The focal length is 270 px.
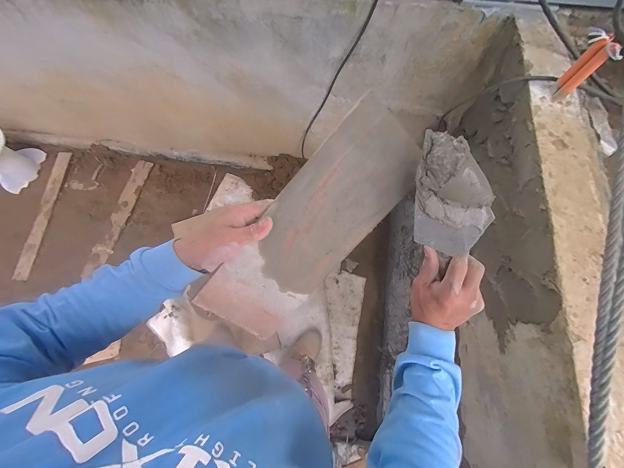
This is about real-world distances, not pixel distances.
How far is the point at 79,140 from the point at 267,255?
79.50 inches

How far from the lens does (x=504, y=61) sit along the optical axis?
29.30 inches

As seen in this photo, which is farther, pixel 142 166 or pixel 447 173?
pixel 142 166

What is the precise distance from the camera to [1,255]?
1535 millimetres

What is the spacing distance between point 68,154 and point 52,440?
7.021 feet

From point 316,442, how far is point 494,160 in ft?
2.578

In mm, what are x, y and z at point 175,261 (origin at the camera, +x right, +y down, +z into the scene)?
(-172, 35, 338)

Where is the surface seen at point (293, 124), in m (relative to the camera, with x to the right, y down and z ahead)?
(-0.092, -0.540, 1.322)

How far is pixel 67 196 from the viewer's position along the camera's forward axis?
1.629 metres

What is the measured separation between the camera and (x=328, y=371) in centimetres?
126.1

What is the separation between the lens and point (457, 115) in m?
1.019

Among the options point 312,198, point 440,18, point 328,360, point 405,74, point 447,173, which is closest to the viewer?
point 447,173

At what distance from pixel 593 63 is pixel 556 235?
0.368 metres

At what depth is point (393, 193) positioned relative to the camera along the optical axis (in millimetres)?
354

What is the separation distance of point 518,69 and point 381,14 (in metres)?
0.406

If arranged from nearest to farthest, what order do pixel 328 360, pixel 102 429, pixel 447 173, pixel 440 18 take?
pixel 102 429 < pixel 447 173 < pixel 440 18 < pixel 328 360

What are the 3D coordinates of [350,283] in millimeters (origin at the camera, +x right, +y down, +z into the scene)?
(202, 263, 1429)

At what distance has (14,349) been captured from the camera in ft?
0.904

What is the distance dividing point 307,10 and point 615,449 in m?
1.175

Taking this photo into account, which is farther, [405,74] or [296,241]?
[405,74]

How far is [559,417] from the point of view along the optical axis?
1.478 feet

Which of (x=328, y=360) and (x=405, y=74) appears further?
(x=328, y=360)

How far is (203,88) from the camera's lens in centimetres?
119.2
